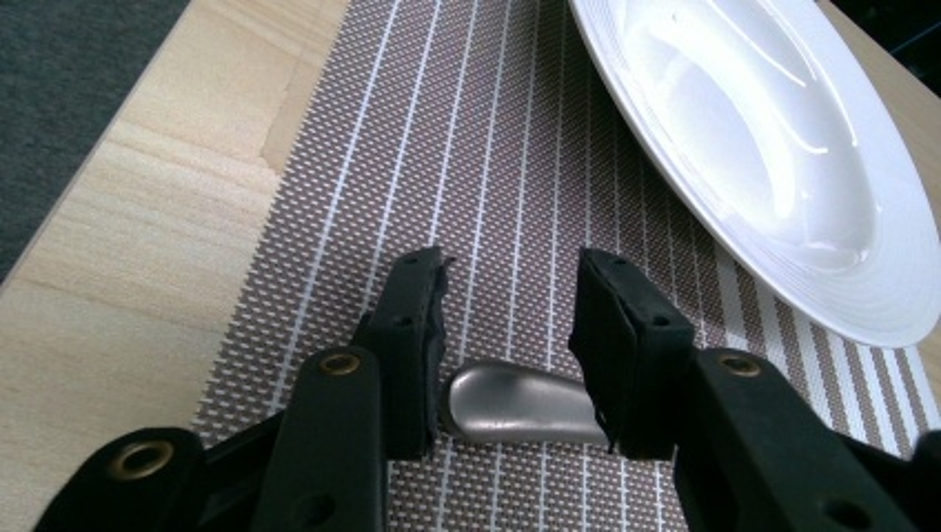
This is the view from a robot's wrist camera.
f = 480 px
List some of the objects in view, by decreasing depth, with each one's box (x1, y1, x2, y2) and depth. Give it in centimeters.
- white plate: [570, 0, 941, 348]; 23.7 cm
- gray striped placemat: [195, 0, 941, 530]; 15.3 cm
- silver metal utensil: [442, 361, 608, 446]; 11.3 cm

